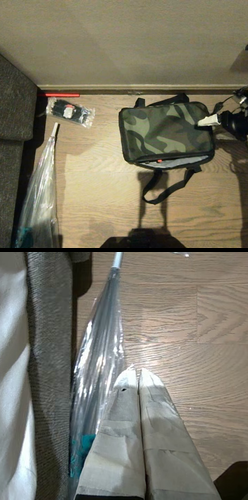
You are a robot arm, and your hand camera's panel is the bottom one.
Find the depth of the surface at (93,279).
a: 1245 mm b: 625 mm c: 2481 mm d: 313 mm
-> b
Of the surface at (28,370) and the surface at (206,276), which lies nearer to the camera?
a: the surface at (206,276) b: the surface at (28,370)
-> b
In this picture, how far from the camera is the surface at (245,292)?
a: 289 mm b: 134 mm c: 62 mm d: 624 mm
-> d
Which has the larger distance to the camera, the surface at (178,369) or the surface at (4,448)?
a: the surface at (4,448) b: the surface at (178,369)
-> b
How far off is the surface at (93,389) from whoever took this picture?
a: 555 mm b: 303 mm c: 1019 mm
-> a
